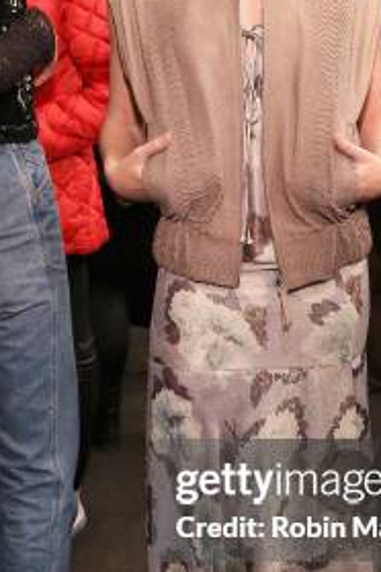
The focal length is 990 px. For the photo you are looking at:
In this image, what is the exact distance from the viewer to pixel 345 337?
1.50m

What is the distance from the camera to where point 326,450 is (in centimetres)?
152

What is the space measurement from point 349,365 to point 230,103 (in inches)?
17.4

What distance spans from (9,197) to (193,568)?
0.64 m

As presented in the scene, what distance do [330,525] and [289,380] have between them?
26 cm

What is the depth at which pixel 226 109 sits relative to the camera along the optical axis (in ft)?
4.52

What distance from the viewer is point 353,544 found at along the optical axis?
1.57 m

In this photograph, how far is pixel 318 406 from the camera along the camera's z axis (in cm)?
150

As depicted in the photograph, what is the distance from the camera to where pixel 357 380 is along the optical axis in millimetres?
1537

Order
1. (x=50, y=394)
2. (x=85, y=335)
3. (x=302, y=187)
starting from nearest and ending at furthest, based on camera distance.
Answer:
(x=302, y=187) < (x=50, y=394) < (x=85, y=335)

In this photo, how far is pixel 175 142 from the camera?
1.39 metres

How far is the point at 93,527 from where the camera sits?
2.60 metres

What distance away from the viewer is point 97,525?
2607 millimetres

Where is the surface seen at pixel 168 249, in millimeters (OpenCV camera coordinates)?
(-31, -54, 1463)

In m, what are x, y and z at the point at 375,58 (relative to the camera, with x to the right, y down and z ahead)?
(0.27, -0.34, 1.46)

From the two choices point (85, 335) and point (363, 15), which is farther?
point (85, 335)

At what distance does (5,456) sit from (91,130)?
2.49ft

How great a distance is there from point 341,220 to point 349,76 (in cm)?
21

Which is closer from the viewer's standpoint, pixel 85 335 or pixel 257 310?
pixel 257 310

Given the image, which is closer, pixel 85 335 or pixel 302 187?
pixel 302 187

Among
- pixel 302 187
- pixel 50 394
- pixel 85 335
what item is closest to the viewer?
pixel 302 187

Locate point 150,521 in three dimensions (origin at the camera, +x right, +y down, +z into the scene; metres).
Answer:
(-0.06, 0.37, 1.55)

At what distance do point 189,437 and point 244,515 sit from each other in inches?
5.9
